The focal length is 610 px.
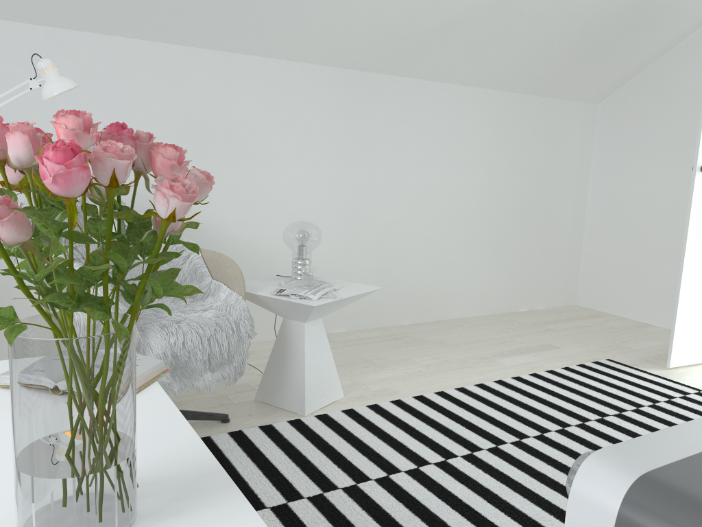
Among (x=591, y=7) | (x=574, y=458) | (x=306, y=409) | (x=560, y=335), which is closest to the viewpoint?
(x=574, y=458)

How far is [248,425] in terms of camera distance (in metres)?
2.46

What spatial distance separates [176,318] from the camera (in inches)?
85.6

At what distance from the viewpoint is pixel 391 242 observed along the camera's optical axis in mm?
3997

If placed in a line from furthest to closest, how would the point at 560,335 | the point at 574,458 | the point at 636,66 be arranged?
the point at 636,66 → the point at 560,335 → the point at 574,458

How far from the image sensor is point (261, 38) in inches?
126

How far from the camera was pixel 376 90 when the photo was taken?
3.75m

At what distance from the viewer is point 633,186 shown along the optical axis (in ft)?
15.0

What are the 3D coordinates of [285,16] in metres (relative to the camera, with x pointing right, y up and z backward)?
(-0.33, 1.26, -3.09)

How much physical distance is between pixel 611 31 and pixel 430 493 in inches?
128

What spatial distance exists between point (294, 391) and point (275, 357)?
0.18 metres

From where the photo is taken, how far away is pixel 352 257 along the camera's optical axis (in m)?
3.85

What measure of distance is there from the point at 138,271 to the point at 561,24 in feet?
9.44

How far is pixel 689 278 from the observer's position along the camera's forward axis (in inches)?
133

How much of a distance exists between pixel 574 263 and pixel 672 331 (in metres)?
1.61

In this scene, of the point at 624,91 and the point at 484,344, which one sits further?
the point at 624,91

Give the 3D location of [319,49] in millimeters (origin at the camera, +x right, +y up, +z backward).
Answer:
(-178, 1195, -3401)

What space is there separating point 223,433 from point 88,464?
162cm

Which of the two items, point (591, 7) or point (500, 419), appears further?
point (591, 7)

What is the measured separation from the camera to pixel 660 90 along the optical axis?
437 cm

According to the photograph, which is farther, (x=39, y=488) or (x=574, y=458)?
(x=574, y=458)

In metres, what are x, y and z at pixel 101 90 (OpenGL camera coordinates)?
(-1.22, 0.84, -2.96)

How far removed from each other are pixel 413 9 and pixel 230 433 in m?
2.36
